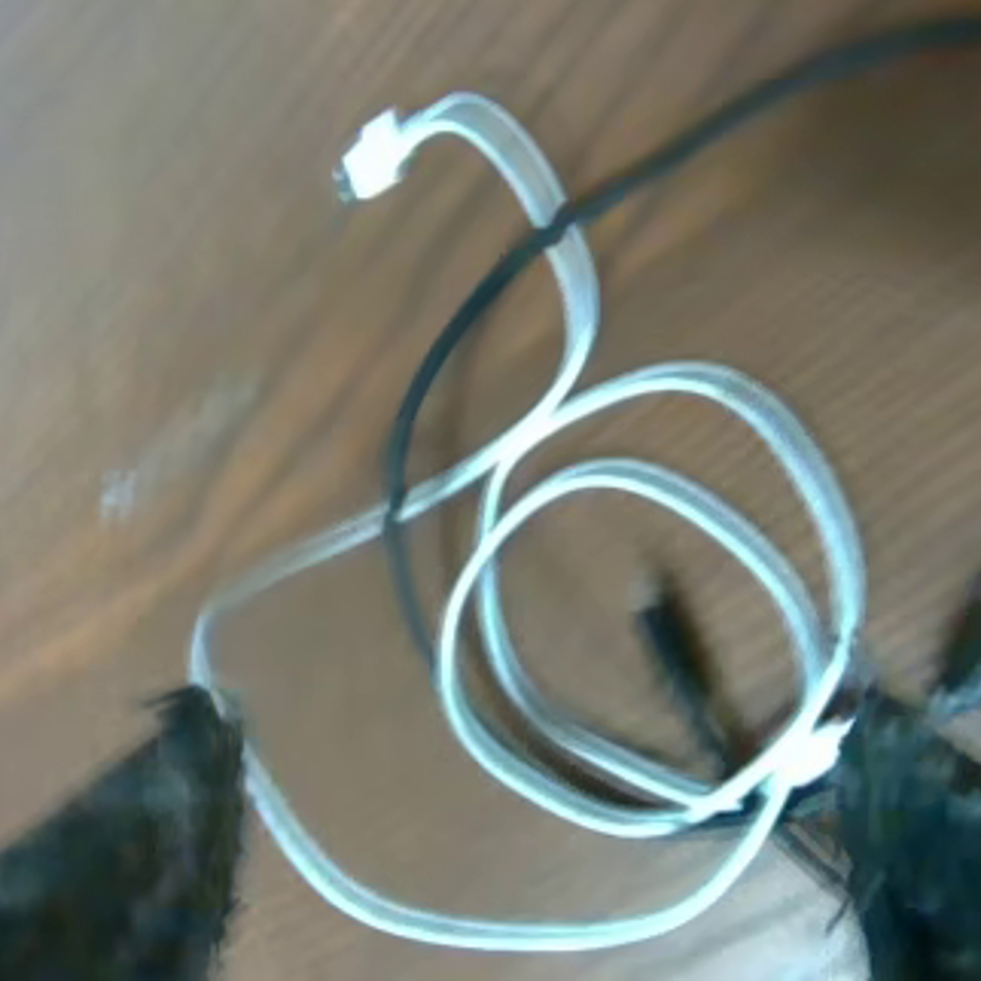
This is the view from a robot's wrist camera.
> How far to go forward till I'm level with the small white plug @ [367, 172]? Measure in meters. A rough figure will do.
0.22 m or so.
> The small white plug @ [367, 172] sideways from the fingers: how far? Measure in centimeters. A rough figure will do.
Estimate: 4 cm left.
